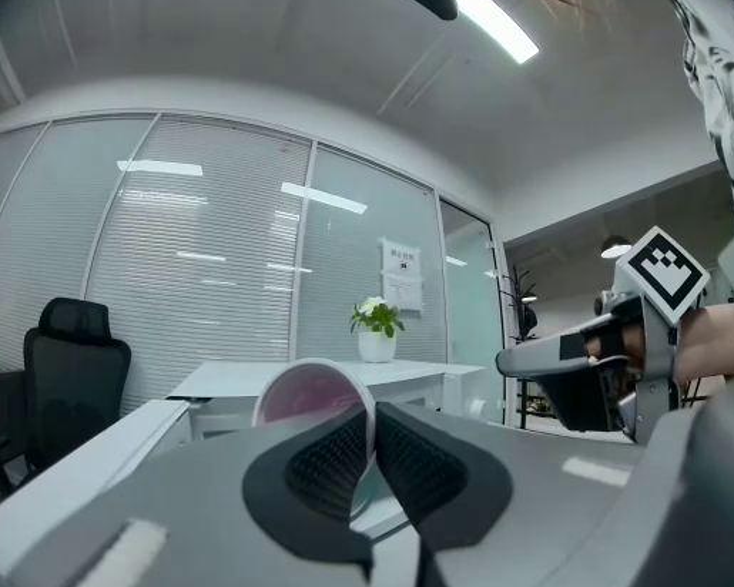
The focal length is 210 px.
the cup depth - 0.12 m.
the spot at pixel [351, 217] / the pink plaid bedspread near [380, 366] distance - Not visible.
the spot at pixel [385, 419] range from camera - 0.09 m.
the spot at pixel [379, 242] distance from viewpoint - 1.41 m.
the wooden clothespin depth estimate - Not found.
